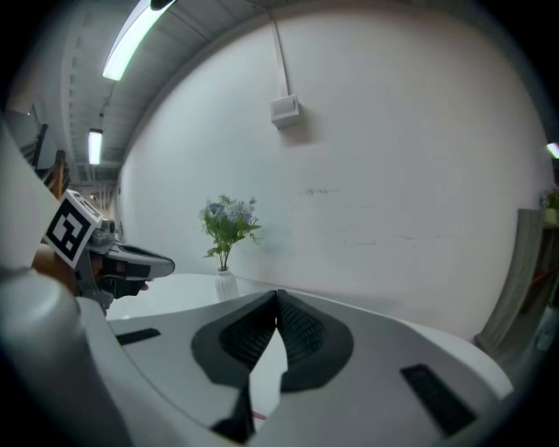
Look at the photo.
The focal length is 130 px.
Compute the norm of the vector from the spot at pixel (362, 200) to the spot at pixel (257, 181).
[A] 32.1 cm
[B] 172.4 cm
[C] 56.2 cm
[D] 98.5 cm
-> [A]
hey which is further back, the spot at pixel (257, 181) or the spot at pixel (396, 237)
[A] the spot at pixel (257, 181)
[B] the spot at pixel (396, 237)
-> [A]
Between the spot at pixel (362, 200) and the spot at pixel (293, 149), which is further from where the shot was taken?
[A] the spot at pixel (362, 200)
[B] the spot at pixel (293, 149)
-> [B]
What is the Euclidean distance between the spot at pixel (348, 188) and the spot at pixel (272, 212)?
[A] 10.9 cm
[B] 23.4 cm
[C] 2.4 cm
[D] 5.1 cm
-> [B]
